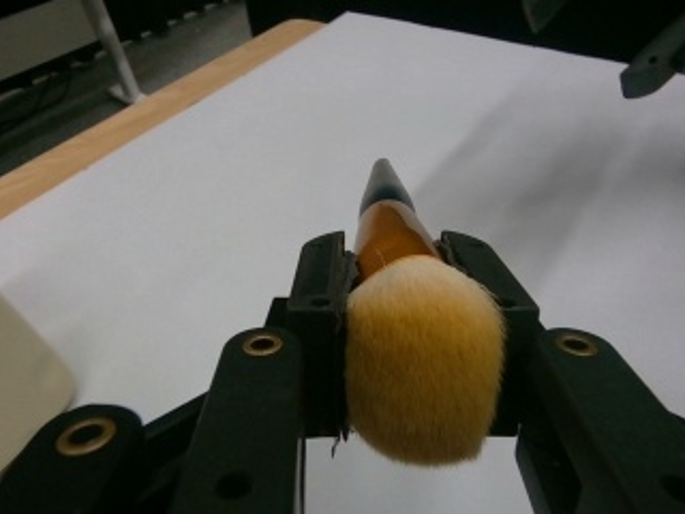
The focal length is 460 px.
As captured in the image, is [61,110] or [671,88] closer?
[671,88]

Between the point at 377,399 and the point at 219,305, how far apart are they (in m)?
0.230

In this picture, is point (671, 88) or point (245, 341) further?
point (671, 88)

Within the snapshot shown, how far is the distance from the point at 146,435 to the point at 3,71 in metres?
1.745

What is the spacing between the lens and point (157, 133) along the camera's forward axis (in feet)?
1.417

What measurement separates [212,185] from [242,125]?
0.090 meters

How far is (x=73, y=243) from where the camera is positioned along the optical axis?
13.23 inches

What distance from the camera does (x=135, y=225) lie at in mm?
344

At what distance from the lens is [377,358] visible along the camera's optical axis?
7.3cm

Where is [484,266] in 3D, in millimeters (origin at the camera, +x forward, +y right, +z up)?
(92, 28, -2)

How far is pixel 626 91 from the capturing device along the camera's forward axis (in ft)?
0.646

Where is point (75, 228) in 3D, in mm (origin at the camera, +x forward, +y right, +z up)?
(347, -199, 22)

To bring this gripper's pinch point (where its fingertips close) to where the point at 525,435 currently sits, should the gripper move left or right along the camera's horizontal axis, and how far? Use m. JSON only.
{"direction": "right", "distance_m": 0.019}

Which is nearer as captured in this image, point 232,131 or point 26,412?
point 26,412

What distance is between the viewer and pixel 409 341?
0.071 meters

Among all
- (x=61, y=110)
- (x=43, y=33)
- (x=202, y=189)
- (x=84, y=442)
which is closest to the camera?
(x=84, y=442)

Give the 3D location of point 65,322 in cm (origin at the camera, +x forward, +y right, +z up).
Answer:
(28.6, -17.1, -4.0)

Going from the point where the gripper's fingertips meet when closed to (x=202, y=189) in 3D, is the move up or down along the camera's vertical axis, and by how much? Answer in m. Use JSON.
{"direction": "up", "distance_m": 0.060}

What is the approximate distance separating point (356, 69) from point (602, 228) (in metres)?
0.304

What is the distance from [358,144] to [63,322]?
0.843ft

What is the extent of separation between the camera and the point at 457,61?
1.622 ft

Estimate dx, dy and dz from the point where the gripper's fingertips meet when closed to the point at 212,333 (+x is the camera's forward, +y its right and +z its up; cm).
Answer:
(16.1, -8.8, -3.8)

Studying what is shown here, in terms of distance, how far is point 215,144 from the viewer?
1.353 feet

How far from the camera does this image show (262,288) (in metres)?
0.295

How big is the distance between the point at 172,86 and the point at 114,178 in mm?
202

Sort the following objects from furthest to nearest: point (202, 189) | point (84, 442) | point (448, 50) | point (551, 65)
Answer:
point (448, 50) → point (551, 65) → point (202, 189) → point (84, 442)

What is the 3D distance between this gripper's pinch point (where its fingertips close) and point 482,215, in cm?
23.6
